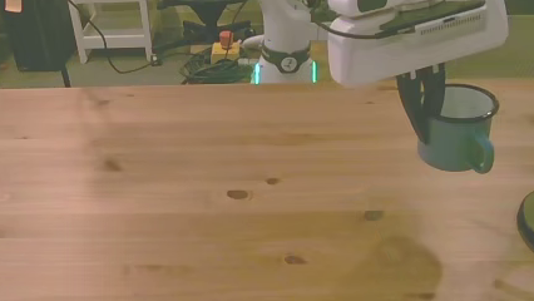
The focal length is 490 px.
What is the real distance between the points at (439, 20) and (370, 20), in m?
0.084
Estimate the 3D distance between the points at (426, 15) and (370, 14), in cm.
6.2
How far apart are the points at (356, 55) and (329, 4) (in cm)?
6.6
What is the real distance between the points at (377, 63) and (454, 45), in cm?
8.8
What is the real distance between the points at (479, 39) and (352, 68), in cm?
14.5
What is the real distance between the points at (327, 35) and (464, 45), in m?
0.149
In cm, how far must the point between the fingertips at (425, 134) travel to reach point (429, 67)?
9.0
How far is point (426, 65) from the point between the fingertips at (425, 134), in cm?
9.2
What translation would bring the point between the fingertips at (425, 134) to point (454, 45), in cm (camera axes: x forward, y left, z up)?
-5.7, -0.7, 10.0
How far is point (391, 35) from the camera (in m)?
0.534
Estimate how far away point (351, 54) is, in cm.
53.1
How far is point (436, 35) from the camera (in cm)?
53.7
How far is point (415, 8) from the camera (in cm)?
51.2
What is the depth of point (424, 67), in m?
0.560
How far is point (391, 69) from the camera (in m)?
0.544
